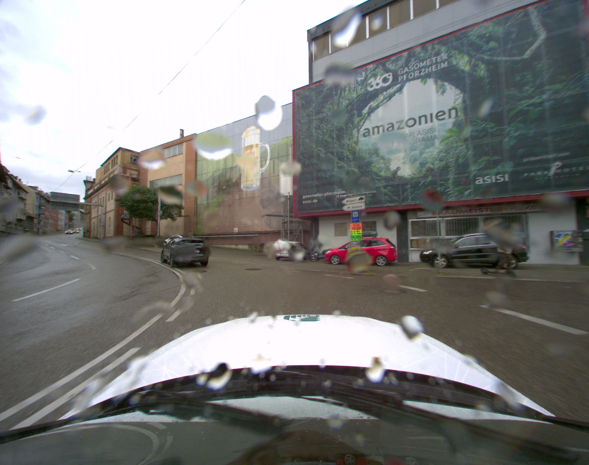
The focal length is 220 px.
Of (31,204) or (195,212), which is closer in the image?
(195,212)

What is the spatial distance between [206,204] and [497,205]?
32904 mm

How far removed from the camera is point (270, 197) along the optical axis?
28.2m

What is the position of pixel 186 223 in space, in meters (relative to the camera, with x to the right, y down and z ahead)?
(-17.69, -1.19, 34.71)

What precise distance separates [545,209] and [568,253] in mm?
2362

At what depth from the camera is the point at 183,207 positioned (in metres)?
30.7

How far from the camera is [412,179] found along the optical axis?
1333 cm

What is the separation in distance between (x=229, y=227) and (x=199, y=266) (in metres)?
20.3

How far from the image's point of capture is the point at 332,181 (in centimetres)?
1556

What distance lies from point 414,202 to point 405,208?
60cm

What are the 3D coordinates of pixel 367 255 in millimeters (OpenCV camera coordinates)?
(4148, 1428, 13208)

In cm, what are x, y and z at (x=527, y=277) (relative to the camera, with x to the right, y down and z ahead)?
(843, 167, 811)

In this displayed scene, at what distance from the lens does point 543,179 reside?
10.8 meters

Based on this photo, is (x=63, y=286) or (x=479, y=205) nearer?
(x=63, y=286)

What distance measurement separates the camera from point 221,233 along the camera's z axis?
31.2 meters

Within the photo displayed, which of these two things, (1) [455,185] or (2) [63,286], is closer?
(2) [63,286]

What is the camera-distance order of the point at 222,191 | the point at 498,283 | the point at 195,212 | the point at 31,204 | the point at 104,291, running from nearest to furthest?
the point at 104,291
the point at 498,283
the point at 222,191
the point at 195,212
the point at 31,204

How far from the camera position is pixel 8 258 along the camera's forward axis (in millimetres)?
14406

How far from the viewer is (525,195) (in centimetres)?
1103

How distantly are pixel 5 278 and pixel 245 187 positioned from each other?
23098 millimetres

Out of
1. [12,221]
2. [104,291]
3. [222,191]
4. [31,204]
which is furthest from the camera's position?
[31,204]

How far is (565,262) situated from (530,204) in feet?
10.5

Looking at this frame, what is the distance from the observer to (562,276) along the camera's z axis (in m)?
7.96
